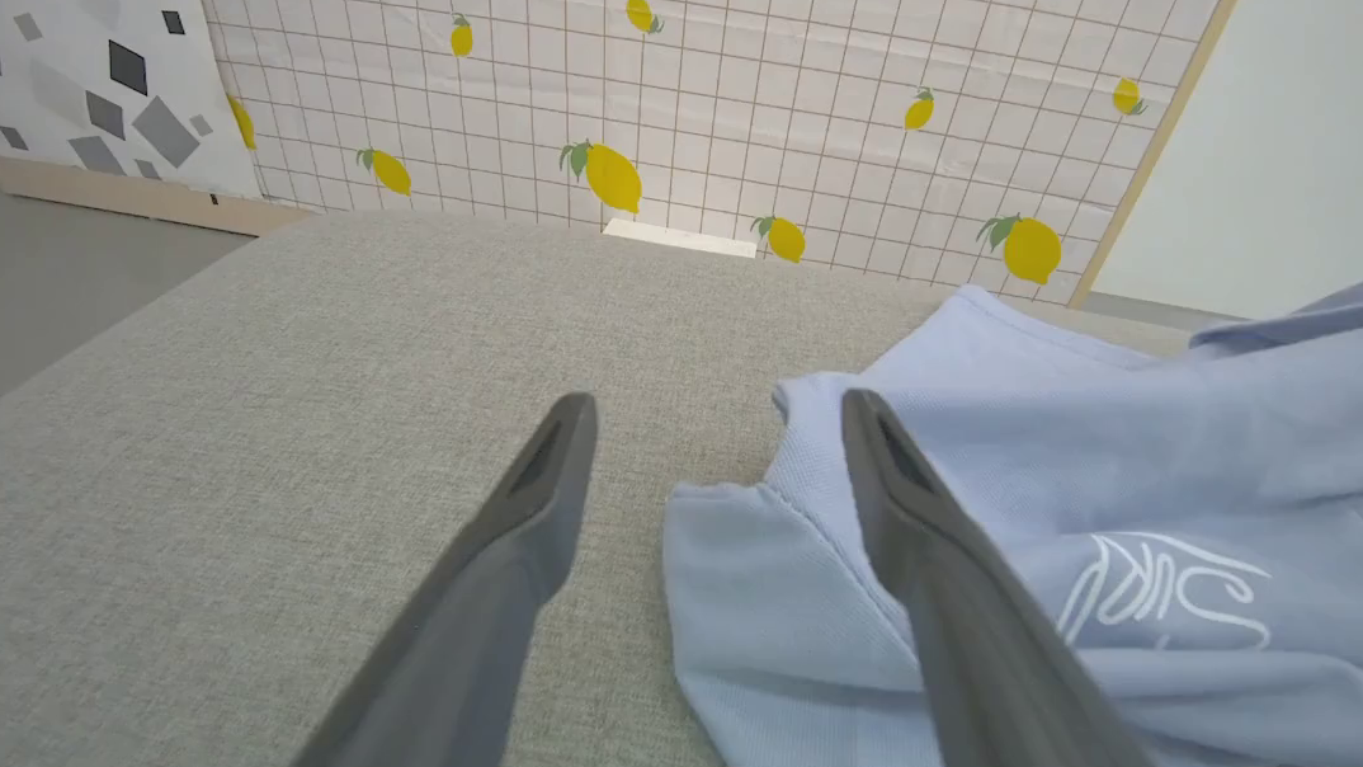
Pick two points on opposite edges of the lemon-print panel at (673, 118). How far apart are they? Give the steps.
Physical size ≈ 123.4 cm
Edges: (250, 118), (1166, 118)
Size in the image = 1166 − 250 = 916 px
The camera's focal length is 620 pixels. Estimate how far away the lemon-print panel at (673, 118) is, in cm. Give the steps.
Depth = focal length × physical size ÷ size in the image = 620 × 123.4 ÷ 916 = 83.5 cm
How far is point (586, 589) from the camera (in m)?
0.180
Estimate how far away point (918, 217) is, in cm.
84.4
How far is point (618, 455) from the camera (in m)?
0.224
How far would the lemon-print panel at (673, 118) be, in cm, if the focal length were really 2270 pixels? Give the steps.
Depth = focal length × physical size ÷ size in the image = 2270 × 123.4 ÷ 916 = 305.8 cm
